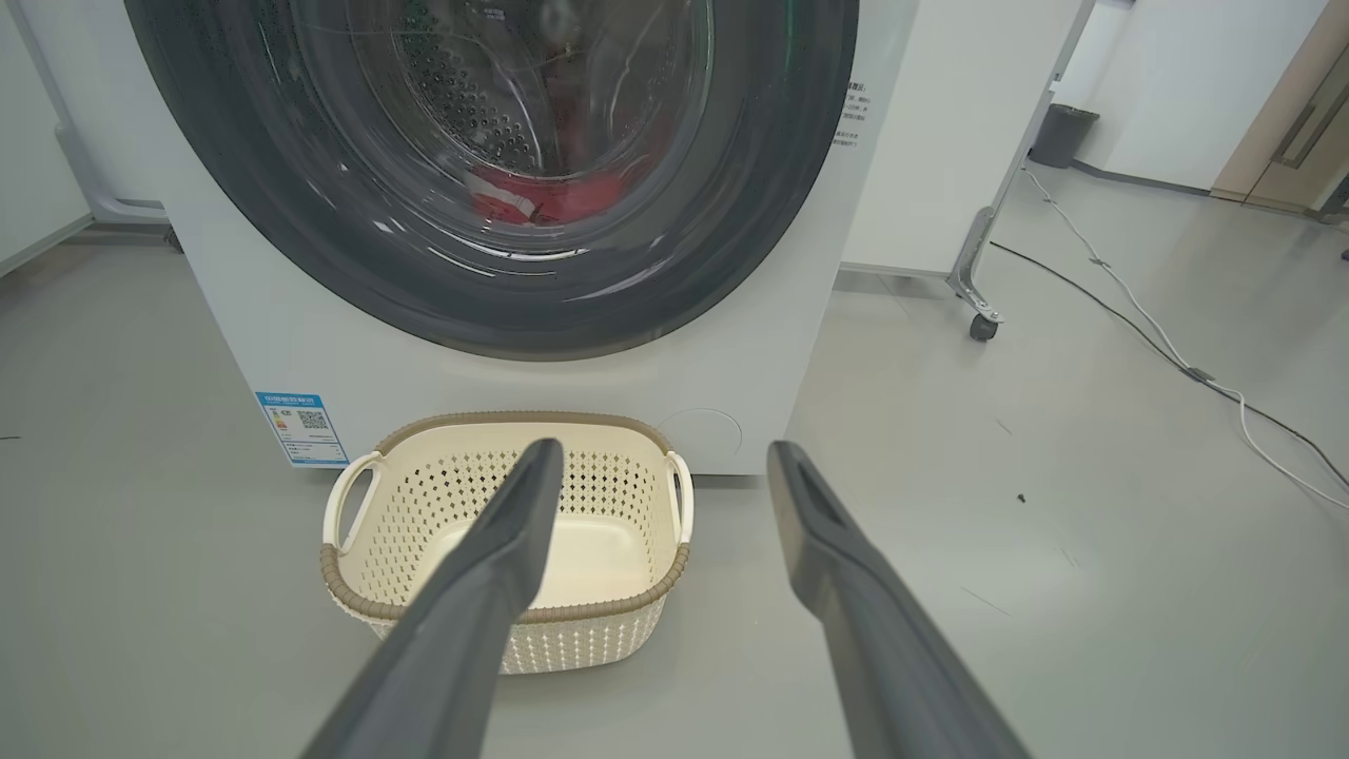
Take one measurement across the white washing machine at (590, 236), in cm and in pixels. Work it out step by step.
True size ≈ 57.4 cm
Edge pixels: (179, 236), (844, 236)
Size in pixels = 844 − 179 = 665 px
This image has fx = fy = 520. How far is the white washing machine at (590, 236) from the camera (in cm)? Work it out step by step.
Depth = focal length × true size / size in pixels = 520 × 57.4 / 665 = 44.9 cm
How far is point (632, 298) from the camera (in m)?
0.443
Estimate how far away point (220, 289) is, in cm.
45.0
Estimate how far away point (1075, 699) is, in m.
0.520
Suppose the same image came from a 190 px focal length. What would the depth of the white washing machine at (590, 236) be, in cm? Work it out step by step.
Depth = focal length × true size / size in pixels = 190 × 57.4 / 665 = 16.4 cm
